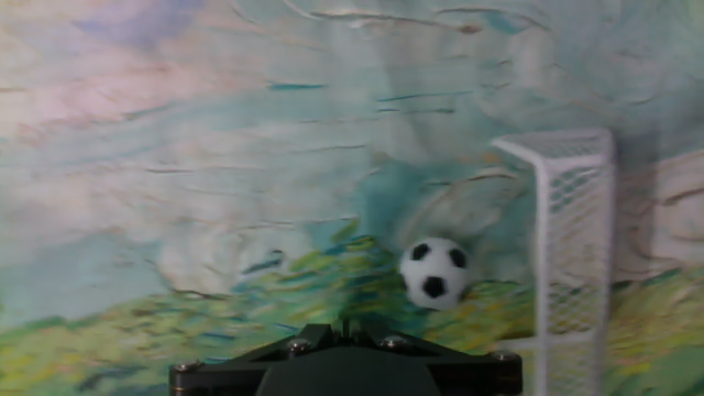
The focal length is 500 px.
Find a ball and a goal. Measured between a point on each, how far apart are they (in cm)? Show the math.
Ball: at (433, 273), depth: about 22.2 cm
Goal: at (572, 238), depth: about 25.2 cm
Offset in the image plane: about 7.6 cm
Depth offset = 25.2 - 22.2 = 3.0 cm
Straight-line distance = sqrt(offset in the image plane^2 + depth offset^2) = sqrt(7.6^2 + 3.0^2) = 8.2 cm
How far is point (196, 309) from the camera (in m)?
0.253
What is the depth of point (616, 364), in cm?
26.9
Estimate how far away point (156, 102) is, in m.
0.230
